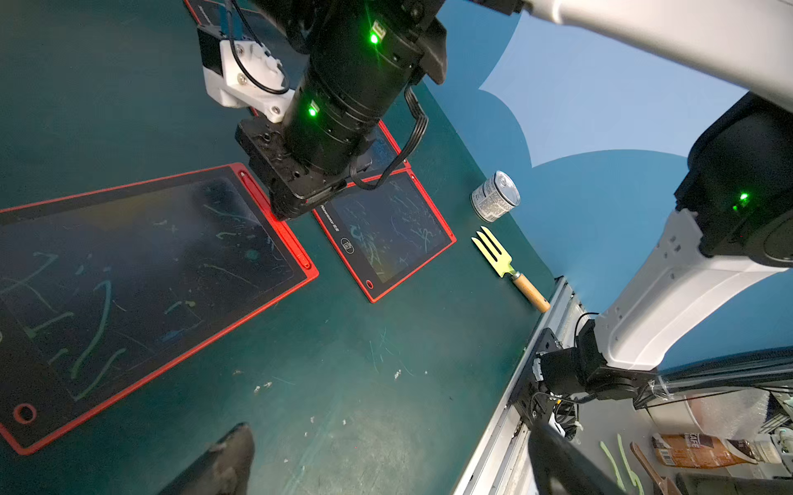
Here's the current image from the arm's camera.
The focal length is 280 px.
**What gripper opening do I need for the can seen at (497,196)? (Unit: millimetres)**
Roughly 88 mm.

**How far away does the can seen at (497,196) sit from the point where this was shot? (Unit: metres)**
That's 0.509 m.

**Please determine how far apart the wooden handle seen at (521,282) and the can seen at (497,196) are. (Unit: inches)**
I'd say 6.1 in.

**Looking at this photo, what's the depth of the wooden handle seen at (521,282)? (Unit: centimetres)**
50.7 cm.

